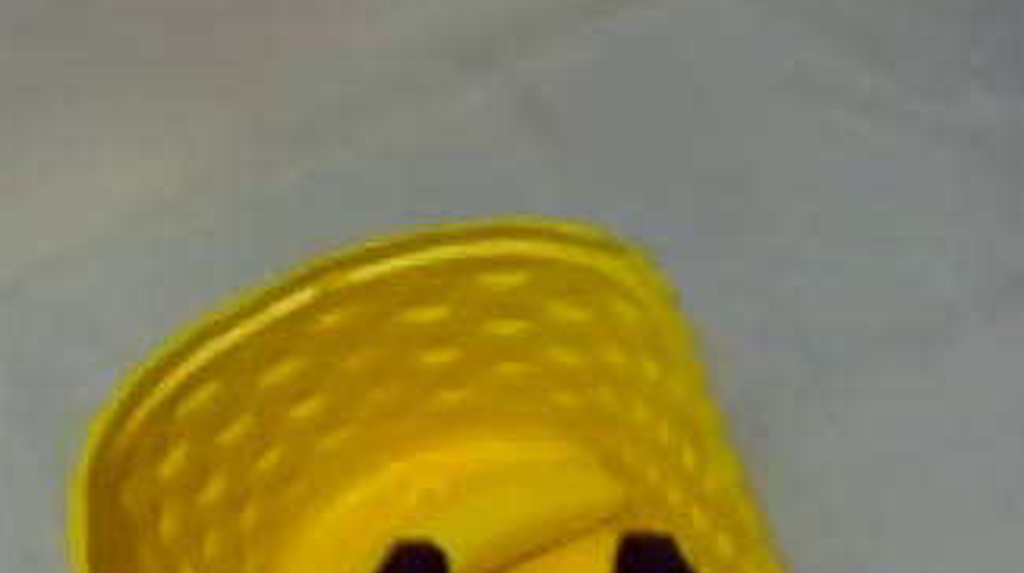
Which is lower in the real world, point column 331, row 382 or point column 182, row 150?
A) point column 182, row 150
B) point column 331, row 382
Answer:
A)
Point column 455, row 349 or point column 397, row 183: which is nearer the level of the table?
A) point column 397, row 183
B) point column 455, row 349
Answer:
A)
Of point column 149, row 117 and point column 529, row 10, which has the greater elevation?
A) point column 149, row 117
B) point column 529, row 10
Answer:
A)
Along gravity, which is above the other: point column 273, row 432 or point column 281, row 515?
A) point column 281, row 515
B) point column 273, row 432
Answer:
B)
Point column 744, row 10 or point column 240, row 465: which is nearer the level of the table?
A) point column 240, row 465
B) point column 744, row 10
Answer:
B)
